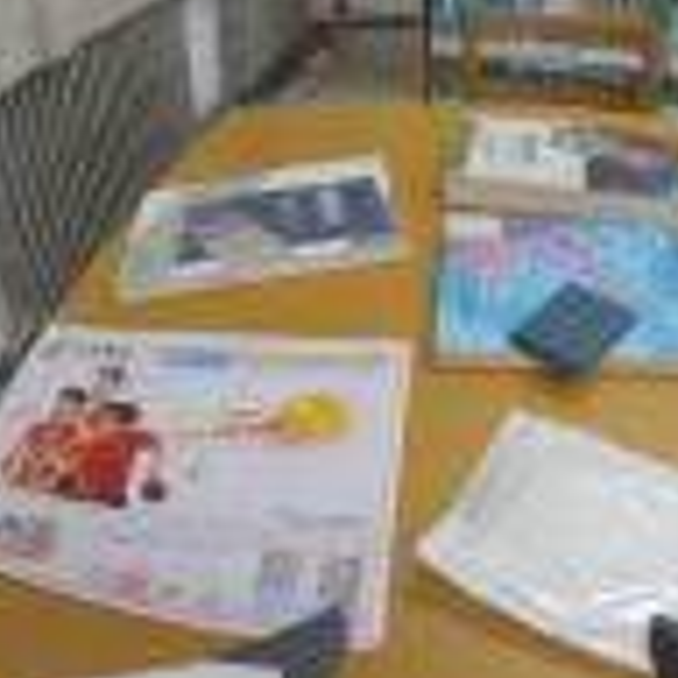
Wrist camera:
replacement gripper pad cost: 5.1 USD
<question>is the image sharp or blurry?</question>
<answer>The image is blurry and looks low resolution.</answer>
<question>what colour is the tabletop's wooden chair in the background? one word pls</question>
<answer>Brown</answer>
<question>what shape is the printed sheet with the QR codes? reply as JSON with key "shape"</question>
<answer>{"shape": "rectangle"}</answer>
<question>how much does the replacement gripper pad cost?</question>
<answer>The replacement gripper pad costs 5.1 USD.</answer>
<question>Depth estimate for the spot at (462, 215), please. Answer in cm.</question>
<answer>The camera depth at the spot at (462, 215) is 57.1 centimeters.</answer>
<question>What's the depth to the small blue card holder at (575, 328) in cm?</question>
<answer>The estimated depth of the small blue card holder at (575, 328) from the camera is 40.1 centimeters.</answer>
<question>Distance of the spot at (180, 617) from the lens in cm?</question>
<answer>Measured from the camera, the spot at (180, 617) is 29.3 centimeters away.</answer>
